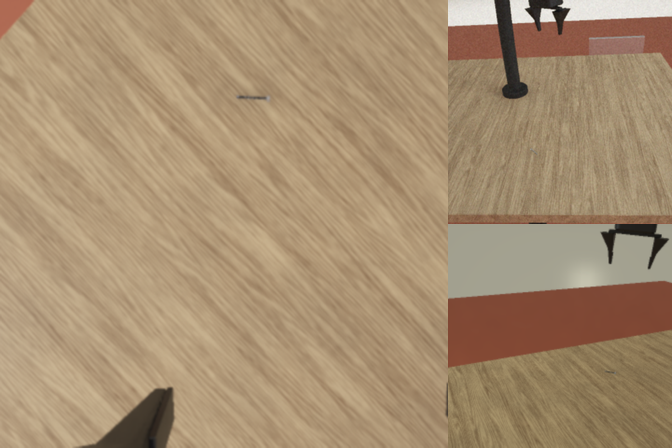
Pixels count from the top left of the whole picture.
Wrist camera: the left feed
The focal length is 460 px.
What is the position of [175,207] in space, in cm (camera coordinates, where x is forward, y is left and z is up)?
(38.4, 4.1, 1.4)

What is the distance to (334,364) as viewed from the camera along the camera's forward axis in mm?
385

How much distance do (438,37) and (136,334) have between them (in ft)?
1.131

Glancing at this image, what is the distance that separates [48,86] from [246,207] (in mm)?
192

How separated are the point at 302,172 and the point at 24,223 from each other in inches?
9.55

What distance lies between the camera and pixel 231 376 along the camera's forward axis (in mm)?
398

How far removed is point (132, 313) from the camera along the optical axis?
15.78 inches

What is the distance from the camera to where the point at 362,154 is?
1.182ft

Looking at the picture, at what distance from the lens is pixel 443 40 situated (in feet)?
1.123

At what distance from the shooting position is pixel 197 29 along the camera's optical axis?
14.31 inches

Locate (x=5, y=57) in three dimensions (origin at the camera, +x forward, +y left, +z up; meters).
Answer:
(0.385, 0.180, 0.137)

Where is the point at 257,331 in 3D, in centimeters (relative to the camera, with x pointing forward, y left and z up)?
(39.0, -2.9, -9.2)

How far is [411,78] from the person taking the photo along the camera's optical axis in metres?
0.349

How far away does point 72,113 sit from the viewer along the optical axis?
0.384m

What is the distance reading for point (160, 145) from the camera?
0.379 m
